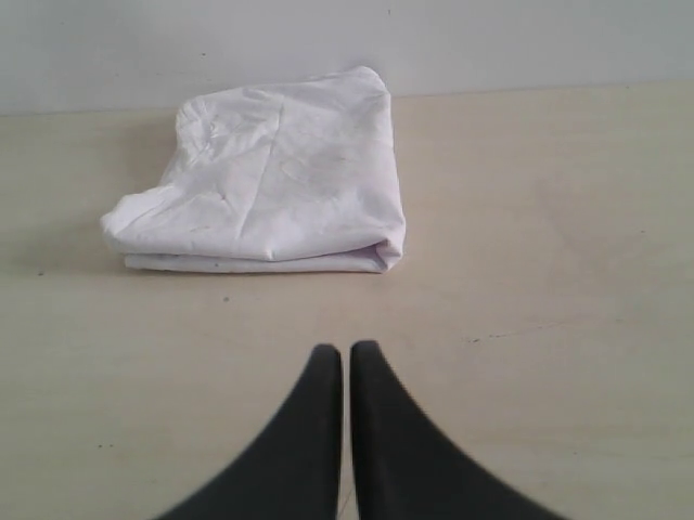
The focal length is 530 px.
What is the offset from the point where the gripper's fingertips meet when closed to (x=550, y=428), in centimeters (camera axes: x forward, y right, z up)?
(16.8, 10.8, -6.8)

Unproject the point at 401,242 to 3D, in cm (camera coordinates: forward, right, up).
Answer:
(39.9, 4.2, -0.2)

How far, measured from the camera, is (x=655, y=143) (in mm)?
511

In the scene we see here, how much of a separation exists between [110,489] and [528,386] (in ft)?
0.775

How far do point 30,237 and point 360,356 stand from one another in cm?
47.0

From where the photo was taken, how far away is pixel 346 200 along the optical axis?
42.9cm

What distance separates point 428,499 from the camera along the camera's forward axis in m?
0.063

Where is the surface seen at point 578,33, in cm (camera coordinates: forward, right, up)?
(57.9, 25.1, 22.2)

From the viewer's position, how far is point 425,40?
60.0 centimetres

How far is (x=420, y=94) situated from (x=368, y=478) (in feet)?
2.006

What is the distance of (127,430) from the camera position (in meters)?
0.313

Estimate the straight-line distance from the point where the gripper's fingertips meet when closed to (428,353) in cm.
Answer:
22.5

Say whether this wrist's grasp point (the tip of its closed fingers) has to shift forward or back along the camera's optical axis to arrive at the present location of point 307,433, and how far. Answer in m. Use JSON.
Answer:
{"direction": "back", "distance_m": 0.040}

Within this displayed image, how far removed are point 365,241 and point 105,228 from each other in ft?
0.646

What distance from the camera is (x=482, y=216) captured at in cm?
44.4

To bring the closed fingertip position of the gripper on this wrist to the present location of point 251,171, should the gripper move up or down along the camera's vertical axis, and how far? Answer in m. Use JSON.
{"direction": "up", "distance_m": 0.095}

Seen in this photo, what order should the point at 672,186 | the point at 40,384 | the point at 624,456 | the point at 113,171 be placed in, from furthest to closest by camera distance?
the point at 113,171
the point at 672,186
the point at 40,384
the point at 624,456

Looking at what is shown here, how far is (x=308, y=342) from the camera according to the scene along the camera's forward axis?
1.155 ft

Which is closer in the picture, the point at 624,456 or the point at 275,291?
the point at 624,456

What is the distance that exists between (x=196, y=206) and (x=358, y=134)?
16.5cm

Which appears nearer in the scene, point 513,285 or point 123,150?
point 513,285

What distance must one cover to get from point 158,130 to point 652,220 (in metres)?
0.524

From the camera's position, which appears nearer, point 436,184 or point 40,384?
point 40,384

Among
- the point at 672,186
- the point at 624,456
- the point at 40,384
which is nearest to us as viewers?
the point at 624,456

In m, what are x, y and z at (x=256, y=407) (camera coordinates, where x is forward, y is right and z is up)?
(0.316, -0.052, -0.099)

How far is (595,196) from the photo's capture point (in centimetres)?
45.1

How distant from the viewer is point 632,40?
57.9 cm
